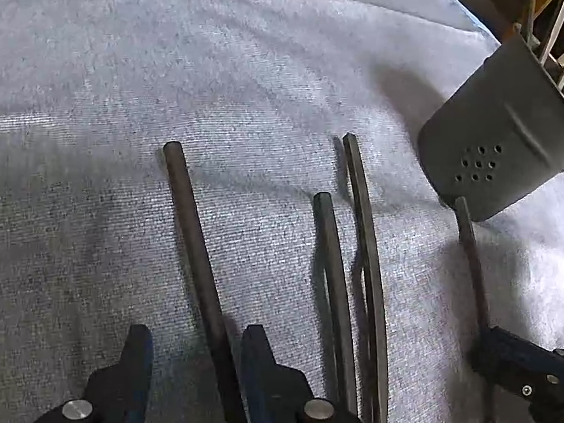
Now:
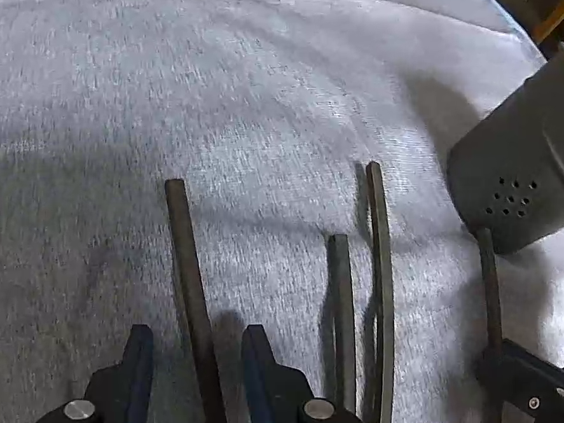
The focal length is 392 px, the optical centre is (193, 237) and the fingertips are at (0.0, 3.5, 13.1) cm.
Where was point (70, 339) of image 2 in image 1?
[78, 290]
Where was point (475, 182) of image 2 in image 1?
[444, 154]
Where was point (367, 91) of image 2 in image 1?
[341, 78]
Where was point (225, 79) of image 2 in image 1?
[211, 66]
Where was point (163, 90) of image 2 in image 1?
[156, 74]
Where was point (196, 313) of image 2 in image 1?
[198, 256]
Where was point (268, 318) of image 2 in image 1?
[262, 270]
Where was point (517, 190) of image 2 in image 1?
[483, 155]
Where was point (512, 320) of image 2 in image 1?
[492, 281]
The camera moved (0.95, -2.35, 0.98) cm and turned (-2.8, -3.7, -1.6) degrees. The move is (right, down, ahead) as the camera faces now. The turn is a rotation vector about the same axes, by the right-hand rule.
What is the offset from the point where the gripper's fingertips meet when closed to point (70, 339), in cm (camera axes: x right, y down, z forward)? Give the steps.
Same point in image 1: (78, 290)
Lens distortion: small
Without the rotation = (78, 290) rotated by (2.8, 3.7, 1.6) degrees = (104, 267)
Parallax in y = 267 - 339 = -72 px
Pixels from centre = 267 - 237 = 30 px
Depth = (focal length * move down - pixels from centre * move ahead) / parallax = (392 * (-2.35) - 30 * 0.98) / (-72) = (-921.2 - 29.4) / (-72) = -950.6 / (-72) = 13.2 cm
Right of the camera ≈ -4.4 cm
Down from the camera ≈ 3.7 cm
Offset = (right, down, depth) - fingertips = (-4.4, 3.7, 13.2) - (0.0, 3.5, 13.1) = (-4.4, 0.2, 0.1) cm
Between the fingers? maybe
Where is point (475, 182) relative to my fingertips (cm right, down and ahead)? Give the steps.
Same point in image 1: (444, 154)
Lens distortion: too large to triangulate
Depth ≈ 16.4 cm
Right of the camera ≈ 14.7 cm
Down from the camera ≈ -2.9 cm
Offset = (right, down, depth) - fingertips = (14.7, -2.9, 16.4) - (0.0, 3.5, 13.1) = (14.7, -6.4, 3.3) cm
Between the fingers? no
